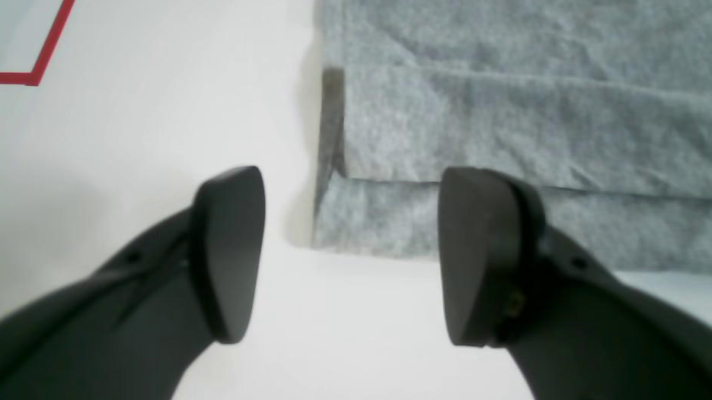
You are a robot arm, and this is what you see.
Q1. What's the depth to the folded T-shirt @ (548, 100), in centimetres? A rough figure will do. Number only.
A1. 21

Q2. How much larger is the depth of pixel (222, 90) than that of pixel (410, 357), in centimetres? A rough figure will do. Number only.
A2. 8

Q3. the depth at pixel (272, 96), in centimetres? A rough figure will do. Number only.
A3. 26

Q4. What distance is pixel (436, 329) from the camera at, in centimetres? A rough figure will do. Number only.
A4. 19

